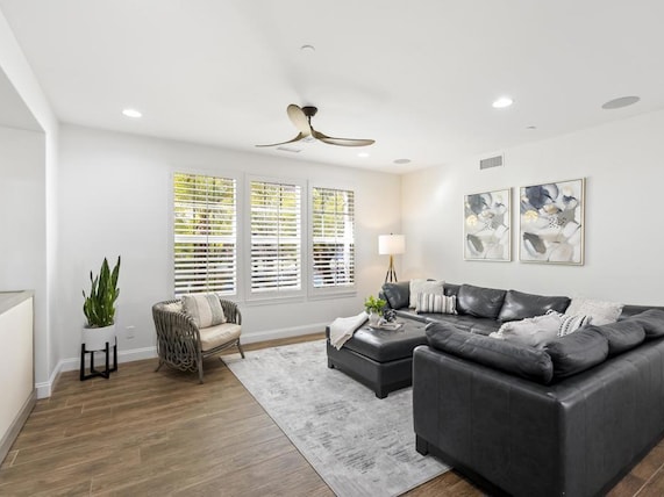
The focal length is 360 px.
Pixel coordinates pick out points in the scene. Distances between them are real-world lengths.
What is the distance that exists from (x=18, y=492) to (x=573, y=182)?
5.55 m

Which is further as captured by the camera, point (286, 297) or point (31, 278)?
point (286, 297)

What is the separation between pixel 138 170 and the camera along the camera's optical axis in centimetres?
440

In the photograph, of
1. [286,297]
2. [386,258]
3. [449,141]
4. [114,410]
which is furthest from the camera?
[386,258]

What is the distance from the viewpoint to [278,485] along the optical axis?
83.5 inches

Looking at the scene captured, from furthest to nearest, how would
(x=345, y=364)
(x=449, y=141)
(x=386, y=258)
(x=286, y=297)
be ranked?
(x=386, y=258), (x=286, y=297), (x=449, y=141), (x=345, y=364)

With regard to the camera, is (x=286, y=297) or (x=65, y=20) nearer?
(x=65, y=20)

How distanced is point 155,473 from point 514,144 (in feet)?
16.9

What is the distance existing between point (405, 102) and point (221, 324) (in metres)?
3.20

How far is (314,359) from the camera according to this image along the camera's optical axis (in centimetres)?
436

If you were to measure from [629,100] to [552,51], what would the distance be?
1.43 m

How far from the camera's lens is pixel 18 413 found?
275 cm

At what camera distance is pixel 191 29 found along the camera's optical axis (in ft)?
7.44

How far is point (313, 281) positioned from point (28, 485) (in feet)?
13.0

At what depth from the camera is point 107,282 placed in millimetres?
3798

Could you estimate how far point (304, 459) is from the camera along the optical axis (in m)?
2.38

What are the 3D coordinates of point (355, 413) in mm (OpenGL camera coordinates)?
(197, -1389, -2979)

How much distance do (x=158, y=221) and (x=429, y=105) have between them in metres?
3.47

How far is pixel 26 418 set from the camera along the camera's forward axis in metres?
2.92

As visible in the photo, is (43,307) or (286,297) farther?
(286,297)

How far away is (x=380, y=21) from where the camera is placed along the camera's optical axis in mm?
2170

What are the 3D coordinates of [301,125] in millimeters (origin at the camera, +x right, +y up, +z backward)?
(-265, 1083, -3138)

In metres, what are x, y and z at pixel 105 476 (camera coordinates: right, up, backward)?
(-1.41, -1.42, -2.22)
